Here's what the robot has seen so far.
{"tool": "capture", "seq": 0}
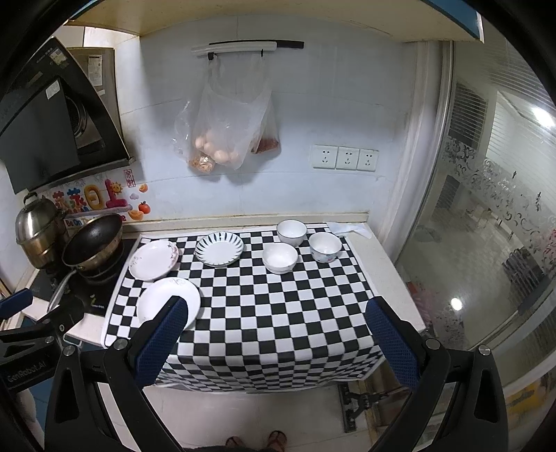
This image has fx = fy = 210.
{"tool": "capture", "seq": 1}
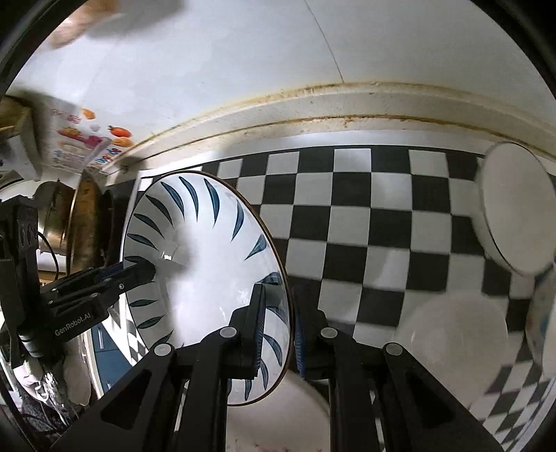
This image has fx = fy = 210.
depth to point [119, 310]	40 centimeters.
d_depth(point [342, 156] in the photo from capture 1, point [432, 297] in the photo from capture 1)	6 centimeters.
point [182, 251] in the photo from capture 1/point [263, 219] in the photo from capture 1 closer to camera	Point [182, 251] in the photo from capture 1.
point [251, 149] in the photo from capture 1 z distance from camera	26 centimeters.
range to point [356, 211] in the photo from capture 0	87 centimeters.
